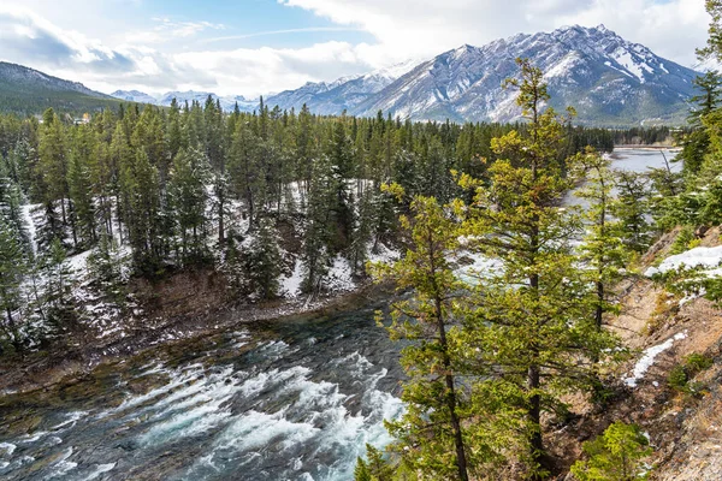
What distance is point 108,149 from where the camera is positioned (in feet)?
181

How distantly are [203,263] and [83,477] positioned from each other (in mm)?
30548

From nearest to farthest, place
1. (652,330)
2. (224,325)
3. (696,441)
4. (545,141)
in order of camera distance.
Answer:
(696,441), (545,141), (652,330), (224,325)

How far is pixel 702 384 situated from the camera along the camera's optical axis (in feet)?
38.0

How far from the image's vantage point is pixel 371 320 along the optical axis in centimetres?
4212

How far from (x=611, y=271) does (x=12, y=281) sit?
44411 mm

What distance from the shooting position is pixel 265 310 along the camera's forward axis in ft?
150

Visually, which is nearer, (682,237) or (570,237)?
(570,237)

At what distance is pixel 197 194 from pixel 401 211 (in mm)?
34222

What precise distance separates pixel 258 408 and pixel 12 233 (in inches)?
1345

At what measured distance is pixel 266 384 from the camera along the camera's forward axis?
2950cm

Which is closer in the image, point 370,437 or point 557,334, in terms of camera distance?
point 557,334

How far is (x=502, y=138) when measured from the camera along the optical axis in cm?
1208

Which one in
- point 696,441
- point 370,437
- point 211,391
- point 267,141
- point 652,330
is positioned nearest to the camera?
point 696,441

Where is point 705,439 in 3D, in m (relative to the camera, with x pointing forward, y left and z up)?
(9.24, -8.10, -4.68)

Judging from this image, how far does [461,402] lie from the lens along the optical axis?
1070cm

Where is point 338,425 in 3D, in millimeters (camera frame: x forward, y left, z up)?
(23594, 1336, -11082)

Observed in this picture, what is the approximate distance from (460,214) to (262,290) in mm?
40623

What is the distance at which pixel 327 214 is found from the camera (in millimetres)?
53938

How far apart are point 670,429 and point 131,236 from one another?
4981cm

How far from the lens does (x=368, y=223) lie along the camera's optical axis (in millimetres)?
53906

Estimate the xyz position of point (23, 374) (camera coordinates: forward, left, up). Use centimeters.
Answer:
(3225, 2768, -1100)

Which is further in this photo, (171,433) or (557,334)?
(171,433)
